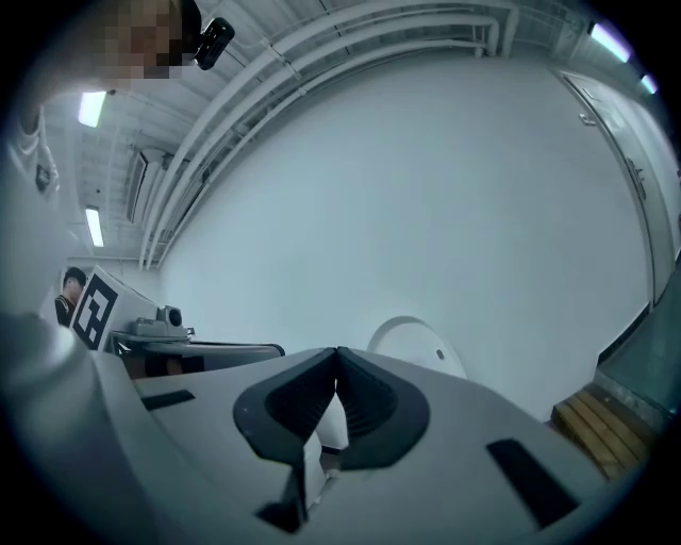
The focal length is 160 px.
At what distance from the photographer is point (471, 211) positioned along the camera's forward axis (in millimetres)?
553

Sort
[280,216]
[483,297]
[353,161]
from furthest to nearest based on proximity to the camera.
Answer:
[280,216] > [353,161] > [483,297]

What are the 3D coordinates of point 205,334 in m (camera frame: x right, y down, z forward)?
(-1.458, 0.698, 1.363)

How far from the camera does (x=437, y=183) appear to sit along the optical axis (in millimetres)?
611

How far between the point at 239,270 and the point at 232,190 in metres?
0.771

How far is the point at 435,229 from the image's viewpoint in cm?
61.5

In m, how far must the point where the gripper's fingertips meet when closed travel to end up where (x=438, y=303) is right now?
0.646

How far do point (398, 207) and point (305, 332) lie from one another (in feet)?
2.618

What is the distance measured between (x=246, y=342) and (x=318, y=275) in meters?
0.830

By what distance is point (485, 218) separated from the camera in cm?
52.8

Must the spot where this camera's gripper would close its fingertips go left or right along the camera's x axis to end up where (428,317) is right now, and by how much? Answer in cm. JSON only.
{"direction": "right", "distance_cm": 36.9}

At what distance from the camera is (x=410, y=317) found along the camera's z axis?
1.959ft

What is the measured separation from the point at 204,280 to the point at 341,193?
1582mm

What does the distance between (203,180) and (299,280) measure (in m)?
1.739

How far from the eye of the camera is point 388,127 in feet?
2.290

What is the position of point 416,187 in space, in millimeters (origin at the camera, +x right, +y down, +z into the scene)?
(342, -375, 649)

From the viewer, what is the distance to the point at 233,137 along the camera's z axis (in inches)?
41.30

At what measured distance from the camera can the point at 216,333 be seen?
1.257 m

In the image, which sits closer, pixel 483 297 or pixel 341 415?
pixel 483 297

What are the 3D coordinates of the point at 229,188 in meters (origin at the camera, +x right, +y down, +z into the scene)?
(-1.047, -0.758, 1.234)

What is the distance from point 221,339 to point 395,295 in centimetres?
153.1

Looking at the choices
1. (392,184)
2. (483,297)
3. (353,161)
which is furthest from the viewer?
(353,161)

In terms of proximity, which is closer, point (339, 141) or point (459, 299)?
point (459, 299)

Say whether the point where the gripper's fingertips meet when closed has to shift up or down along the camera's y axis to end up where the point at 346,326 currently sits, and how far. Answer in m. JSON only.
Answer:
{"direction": "down", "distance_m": 0.220}

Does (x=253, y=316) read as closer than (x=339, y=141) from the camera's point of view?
No

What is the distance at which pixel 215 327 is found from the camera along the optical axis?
1.262m

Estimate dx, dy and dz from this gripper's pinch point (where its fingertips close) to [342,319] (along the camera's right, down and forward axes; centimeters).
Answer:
(1.0, 19.1, 66.0)
